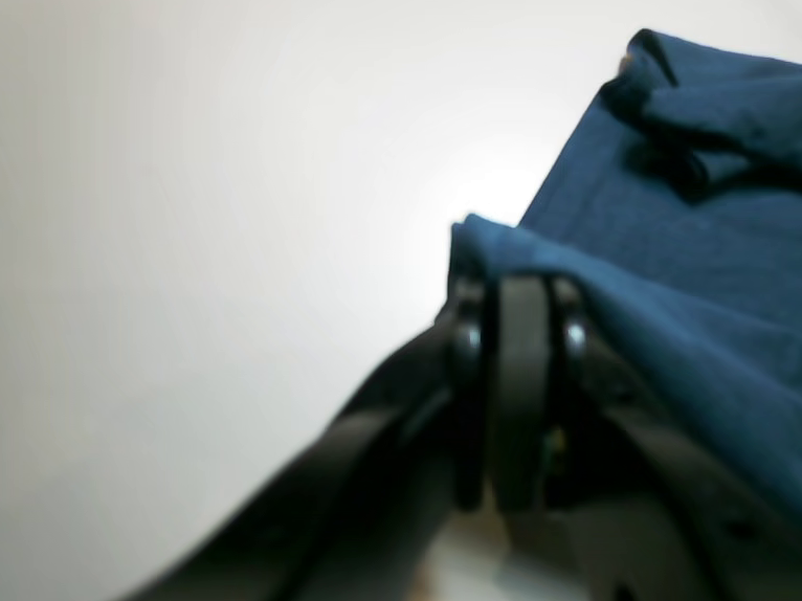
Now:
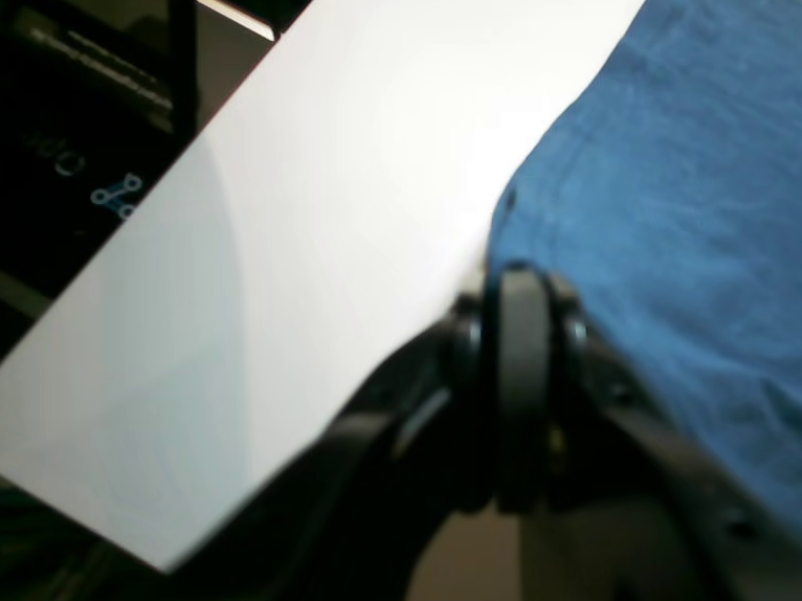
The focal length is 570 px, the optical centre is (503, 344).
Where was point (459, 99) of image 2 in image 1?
[184, 2]
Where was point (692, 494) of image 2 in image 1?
on the gripper
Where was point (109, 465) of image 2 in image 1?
out of view
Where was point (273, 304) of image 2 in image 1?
out of view
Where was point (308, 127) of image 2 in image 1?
out of view
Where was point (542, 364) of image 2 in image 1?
on the gripper
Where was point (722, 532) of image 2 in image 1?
on the gripper
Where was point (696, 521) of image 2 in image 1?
on the gripper
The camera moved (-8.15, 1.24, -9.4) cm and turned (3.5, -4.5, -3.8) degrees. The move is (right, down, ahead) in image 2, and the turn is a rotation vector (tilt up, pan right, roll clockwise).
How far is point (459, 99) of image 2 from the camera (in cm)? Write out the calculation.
Same point in image 1: (184, 2)
Lens distortion: small
Corrected for the turn = (184, 2) rotated by (-3.5, 4.5, 3.8) degrees = (270, 42)
Disparity in x = 270 - 459 = -189 px
Pixels from centre = 270 - 503 = -233 px
Depth = (focal length * move right - pixels from centre * move ahead) / disparity = (570 * (-8.15) - (-233) * (-9.4)) / (-189) = (-4645.5 - 2190.2) / (-189) = -6835.7 / (-189) = 36.2 cm
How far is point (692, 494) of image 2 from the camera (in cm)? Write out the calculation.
Same point in image 1: it moves with the camera, so can't triangulate
Depth by eye: about 6.7 cm
